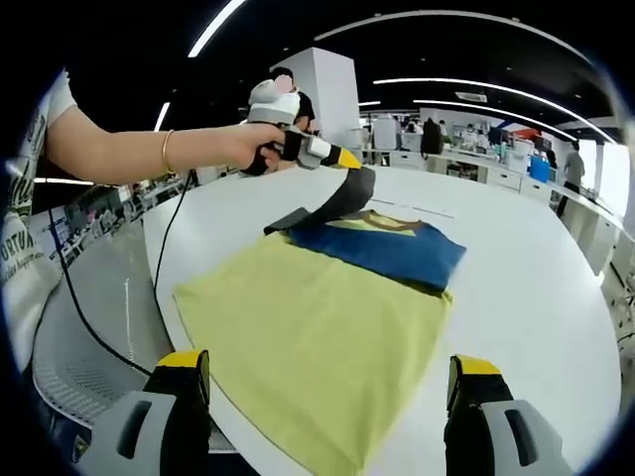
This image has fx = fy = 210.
Question: Range to pixel (x=430, y=332) in metres? A rough figure will do.
Answer: 0.2

Question: Range to pixel (x=422, y=297) in metres? A rough figure will do.
Answer: 0.2

Question: Range to pixel (x=354, y=110) in metres? A rough figure will do.
Answer: 2.9

Question: Range to pixel (x=149, y=197) in metres? A rough figure will do.
Answer: 3.6

Question: Range to pixel (x=396, y=155) in metres? A rough figure will do.
Answer: 2.2

Question: Range to pixel (x=441, y=101) in metres? A rough figure will do.
Answer: 4.0

Question: Compute the depth of pixel (x=391, y=314) in camera coordinates. (Unit: metres) A rough figure will do.
Answer: 0.2

Question: Between pixel (x=149, y=197) and pixel (x=422, y=297), how far is it in metres? A rough figure will do.
Answer: 5.7

